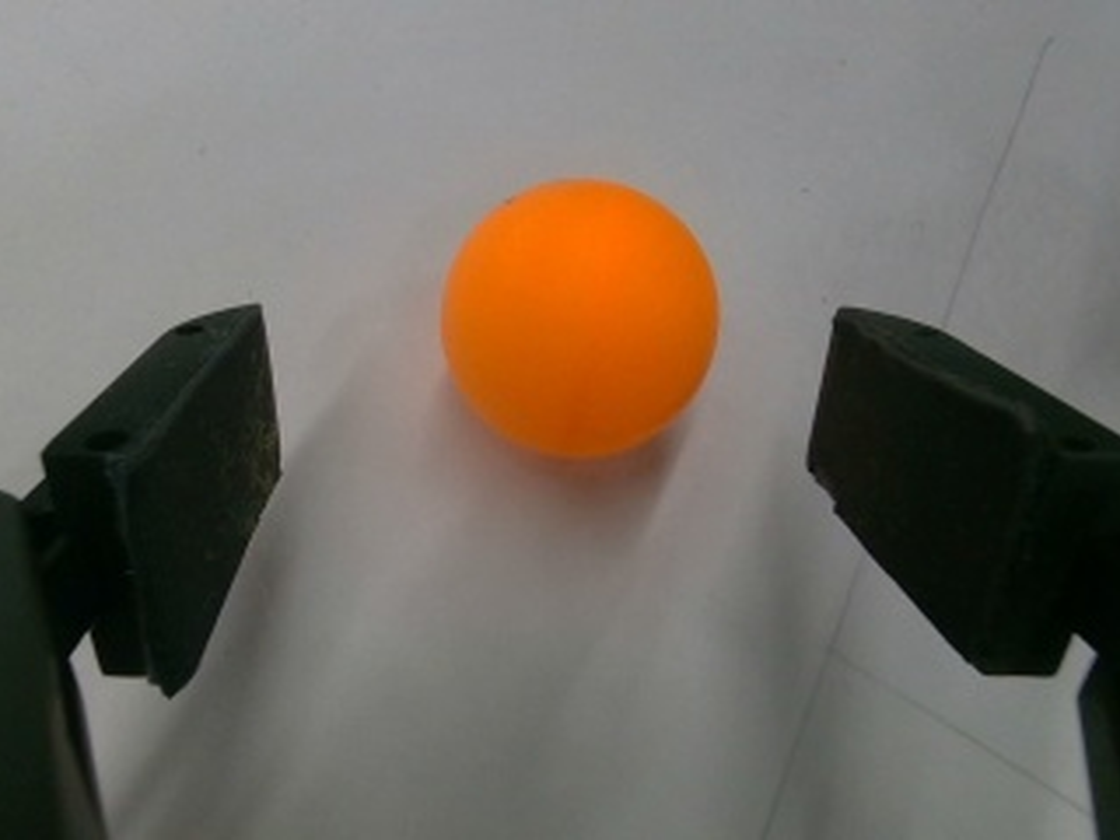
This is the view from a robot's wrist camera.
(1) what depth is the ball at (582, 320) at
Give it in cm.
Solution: 9.5 cm
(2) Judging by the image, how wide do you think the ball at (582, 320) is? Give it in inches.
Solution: 1.5 in
